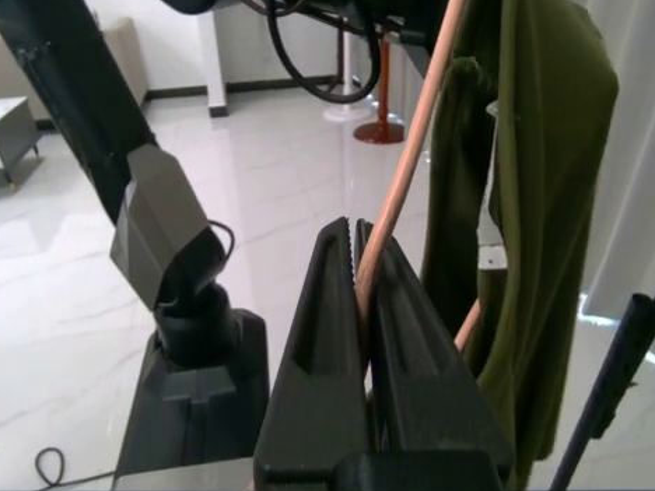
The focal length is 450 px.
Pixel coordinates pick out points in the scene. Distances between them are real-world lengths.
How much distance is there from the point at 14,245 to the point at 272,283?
132.3cm

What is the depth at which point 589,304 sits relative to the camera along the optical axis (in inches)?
62.86

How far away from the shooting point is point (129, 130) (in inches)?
15.96

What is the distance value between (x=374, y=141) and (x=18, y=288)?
2.169 meters

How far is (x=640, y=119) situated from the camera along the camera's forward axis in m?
1.323

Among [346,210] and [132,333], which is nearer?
[132,333]

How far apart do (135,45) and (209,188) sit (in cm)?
190.8

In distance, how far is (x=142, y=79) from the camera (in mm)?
3752

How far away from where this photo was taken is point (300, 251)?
6.576 feet

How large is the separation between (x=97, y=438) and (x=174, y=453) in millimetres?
992

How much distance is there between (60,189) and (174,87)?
5.643 feet

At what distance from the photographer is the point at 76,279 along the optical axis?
1.857m

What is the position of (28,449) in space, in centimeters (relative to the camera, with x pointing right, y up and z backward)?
(-81.5, -55.9, -120.4)

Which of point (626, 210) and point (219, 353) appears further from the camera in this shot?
point (626, 210)

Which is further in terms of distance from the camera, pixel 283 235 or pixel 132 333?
pixel 283 235

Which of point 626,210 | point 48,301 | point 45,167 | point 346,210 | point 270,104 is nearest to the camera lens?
point 626,210

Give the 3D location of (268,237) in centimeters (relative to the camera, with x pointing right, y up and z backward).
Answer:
(-27.4, 4.1, -210.5)

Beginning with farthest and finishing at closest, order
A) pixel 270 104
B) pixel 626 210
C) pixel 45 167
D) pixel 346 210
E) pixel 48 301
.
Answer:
pixel 270 104
pixel 45 167
pixel 346 210
pixel 48 301
pixel 626 210

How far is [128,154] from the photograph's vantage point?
40.5 cm

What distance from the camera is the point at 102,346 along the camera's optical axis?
5.013ft

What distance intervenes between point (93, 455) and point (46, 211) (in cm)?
167.6

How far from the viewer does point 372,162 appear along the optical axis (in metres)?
2.763

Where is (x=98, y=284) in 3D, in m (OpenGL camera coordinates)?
(-0.931, -0.159, -1.819)
